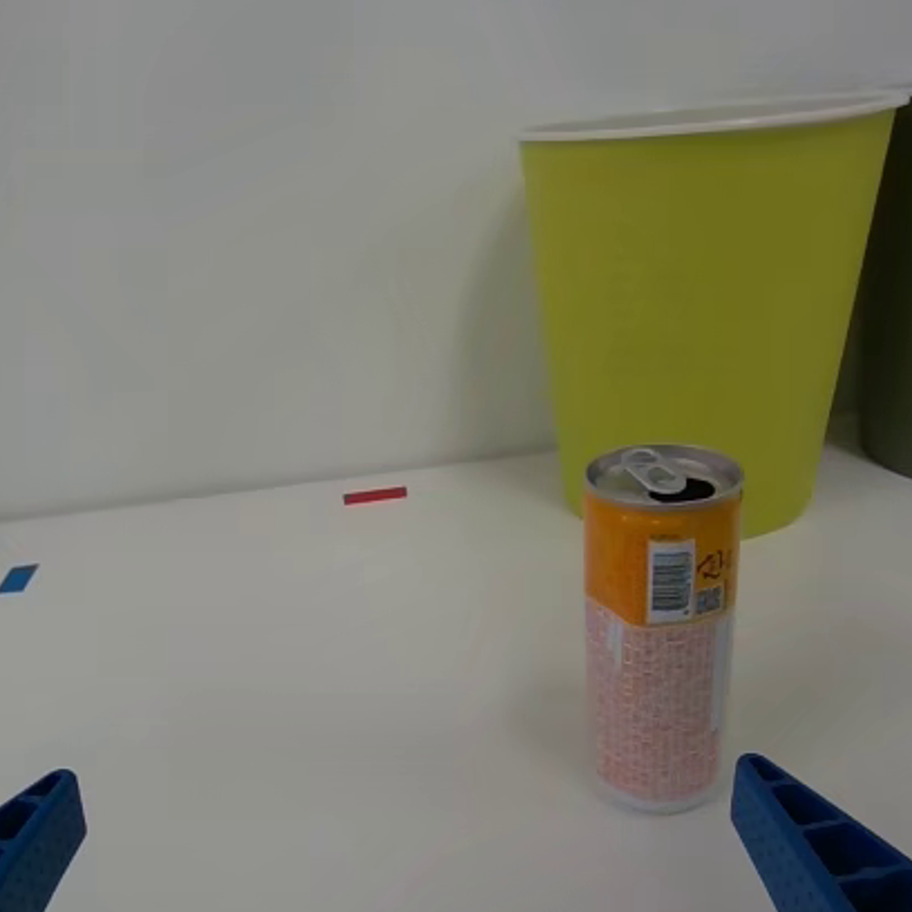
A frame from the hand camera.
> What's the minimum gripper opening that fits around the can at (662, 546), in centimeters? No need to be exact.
5
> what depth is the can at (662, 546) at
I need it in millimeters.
281
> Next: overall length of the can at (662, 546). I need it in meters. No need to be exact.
0.14
